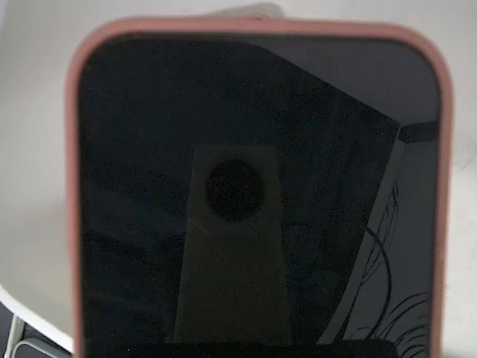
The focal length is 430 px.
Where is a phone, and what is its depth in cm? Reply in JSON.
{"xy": [296, 319], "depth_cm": 9.4}
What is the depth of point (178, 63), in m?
0.09
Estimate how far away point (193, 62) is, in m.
0.09
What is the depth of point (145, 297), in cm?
9.1
